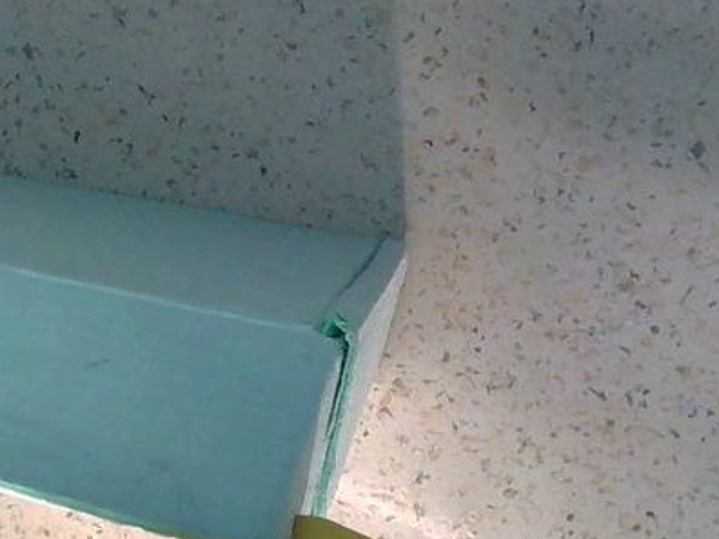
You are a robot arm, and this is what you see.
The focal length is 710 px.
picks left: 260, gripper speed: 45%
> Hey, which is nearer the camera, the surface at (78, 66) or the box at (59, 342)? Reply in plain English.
The box at (59, 342).
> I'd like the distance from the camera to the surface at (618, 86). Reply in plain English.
19.1 centimeters or so.
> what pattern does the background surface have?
Dark and tan speckles
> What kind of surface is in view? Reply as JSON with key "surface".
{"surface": "speckled light-coloured surface"}
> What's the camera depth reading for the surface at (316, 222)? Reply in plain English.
20.5 centimeters.
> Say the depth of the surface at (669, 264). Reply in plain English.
The surface at (669, 264) sits about 19.6 centimeters away.
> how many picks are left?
There are 260 picks left.
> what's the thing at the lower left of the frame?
A teal box
